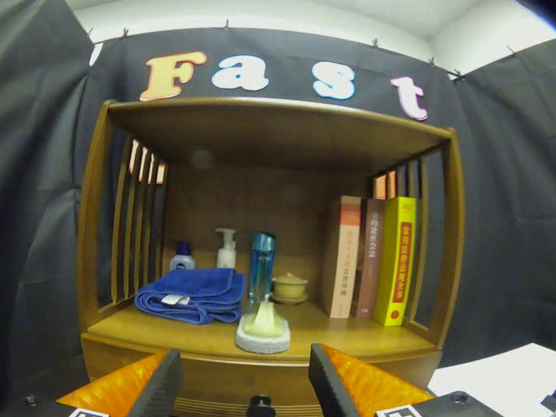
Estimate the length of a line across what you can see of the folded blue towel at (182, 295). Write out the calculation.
Actual span ≈ 20.2 cm
Edge pixels: (135, 295), (244, 295)
Span in the image = 244 - 135 = 109 px
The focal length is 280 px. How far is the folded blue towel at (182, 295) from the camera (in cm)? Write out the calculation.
Distance from the camera = focal length * actual span / span in the image = 280 * 20.2 / 109 = 51.9 cm
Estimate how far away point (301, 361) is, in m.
0.346
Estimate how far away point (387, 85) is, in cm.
120.6
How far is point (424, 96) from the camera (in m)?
1.193
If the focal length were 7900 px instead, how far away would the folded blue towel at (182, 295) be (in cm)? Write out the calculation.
Distance from the camera = focal length * actual span / span in the image = 7900 * 20.2 / 109 = 1464.0 cm
